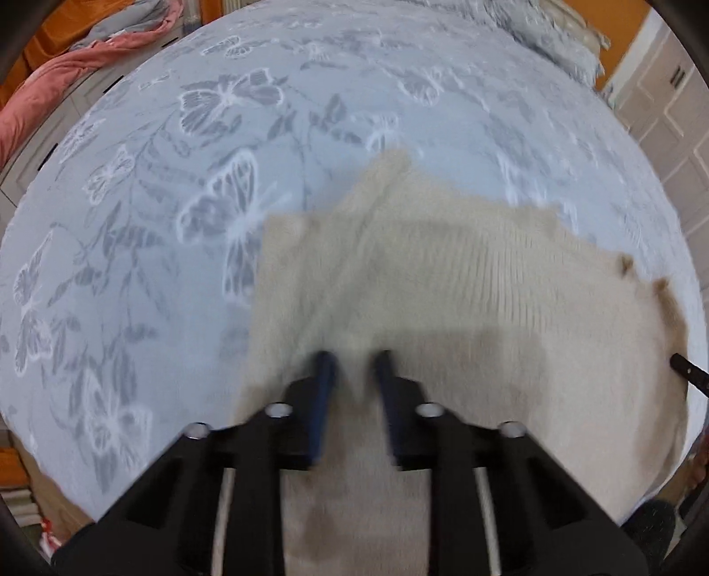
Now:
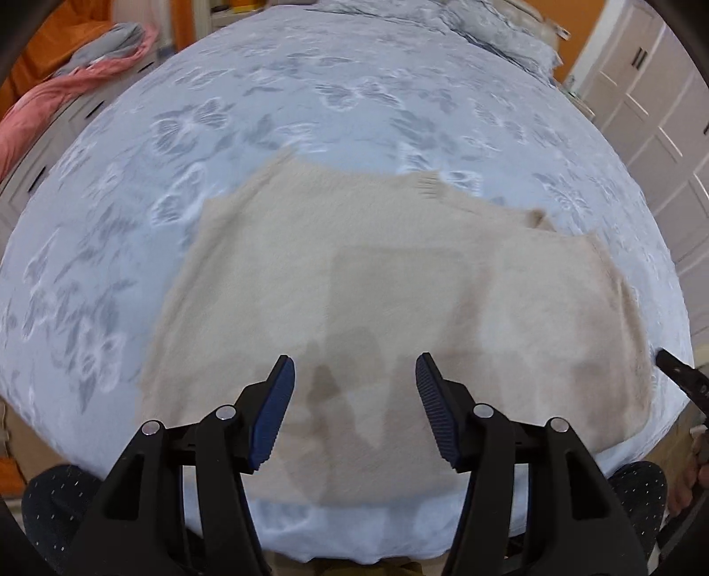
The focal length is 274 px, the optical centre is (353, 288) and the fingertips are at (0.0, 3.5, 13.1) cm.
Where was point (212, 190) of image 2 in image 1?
[271, 195]
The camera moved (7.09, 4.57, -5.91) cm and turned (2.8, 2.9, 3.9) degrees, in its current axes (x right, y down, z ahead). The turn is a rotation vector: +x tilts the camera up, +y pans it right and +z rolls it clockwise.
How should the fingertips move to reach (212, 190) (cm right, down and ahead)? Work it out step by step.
Match in image 1: (271, 195)
Lens distortion: too large to triangulate
Depth by eye: about 23.1 cm
Right of the camera: about -13.8 cm
Down from the camera: about -9.6 cm
From the fingertips = (right, down, depth) - fingertips = (-13.8, -9.6, 23.1) - (0.0, 3.5, 13.1) = (-13.8, -13.1, 10.0) cm
Between the fingers? no
